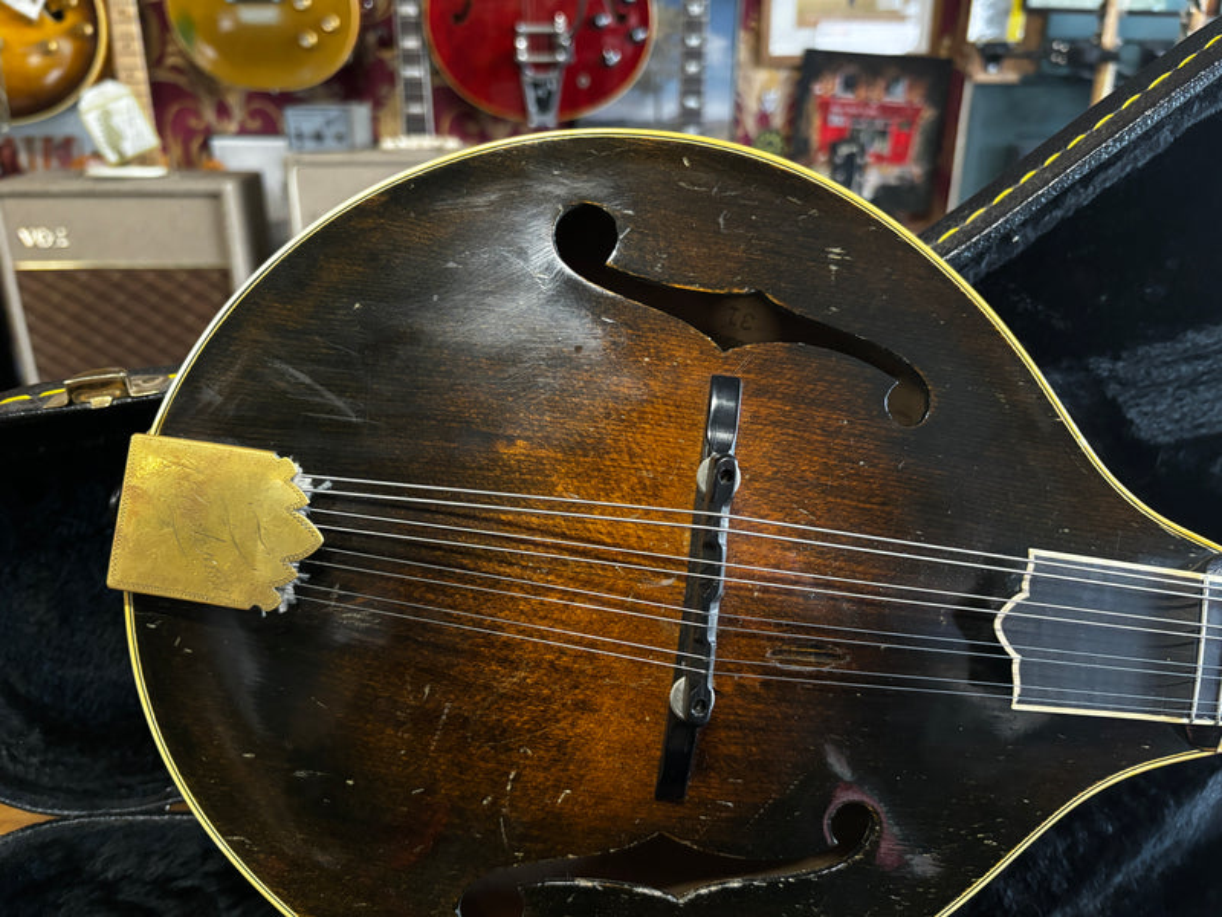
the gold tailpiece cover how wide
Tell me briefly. Around 4.1 cm across.
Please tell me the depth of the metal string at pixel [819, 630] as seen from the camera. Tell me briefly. 30.0 cm from the camera.
